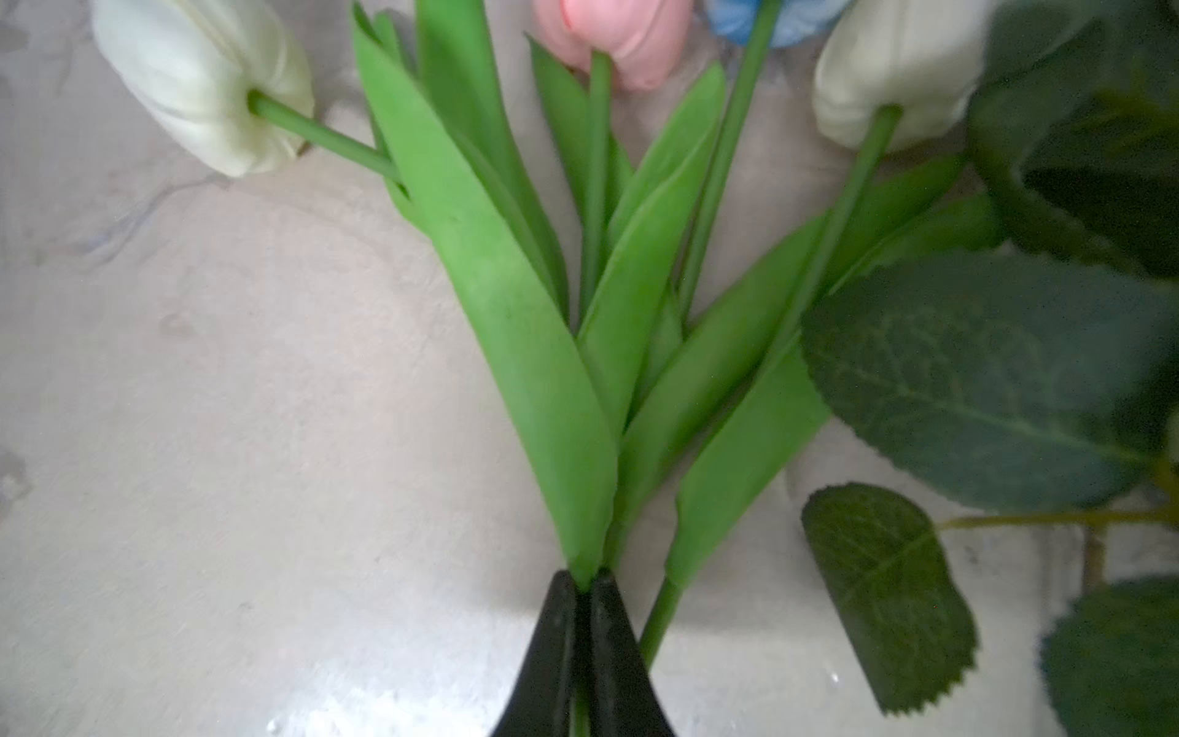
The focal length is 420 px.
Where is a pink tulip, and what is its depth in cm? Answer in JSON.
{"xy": [613, 31], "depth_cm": 8.7}
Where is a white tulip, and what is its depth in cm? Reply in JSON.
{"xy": [198, 83], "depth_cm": 8.1}
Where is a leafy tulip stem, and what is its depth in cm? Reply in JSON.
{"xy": [590, 548], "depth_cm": 8.8}
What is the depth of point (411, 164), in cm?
8.1
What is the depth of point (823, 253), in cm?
9.2
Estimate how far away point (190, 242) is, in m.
0.114
